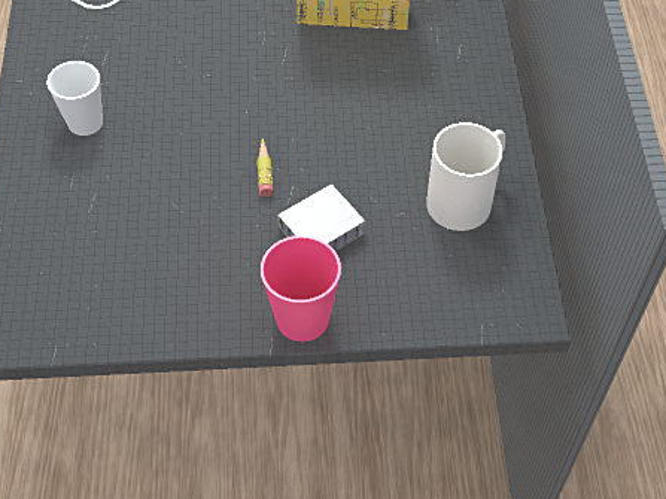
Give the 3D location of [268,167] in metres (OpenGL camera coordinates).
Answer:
(-0.084, 0.108, -1.450)

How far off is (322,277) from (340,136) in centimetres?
27.3

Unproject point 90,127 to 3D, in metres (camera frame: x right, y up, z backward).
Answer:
(-0.325, 0.164, -1.488)

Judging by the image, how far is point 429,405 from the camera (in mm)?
2148

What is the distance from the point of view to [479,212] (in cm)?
138.8

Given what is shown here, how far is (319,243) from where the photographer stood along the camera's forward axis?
4.160 ft

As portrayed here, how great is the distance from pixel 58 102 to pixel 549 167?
705 mm

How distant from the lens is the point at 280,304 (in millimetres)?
1239

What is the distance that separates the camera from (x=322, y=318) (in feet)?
4.20

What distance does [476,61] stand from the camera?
1.58 metres

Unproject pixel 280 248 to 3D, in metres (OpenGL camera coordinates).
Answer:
(-0.060, 0.002, -1.271)

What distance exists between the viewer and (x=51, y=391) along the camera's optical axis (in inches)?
85.38

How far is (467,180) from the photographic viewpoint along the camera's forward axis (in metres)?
1.33

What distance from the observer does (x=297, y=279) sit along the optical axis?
132.4cm
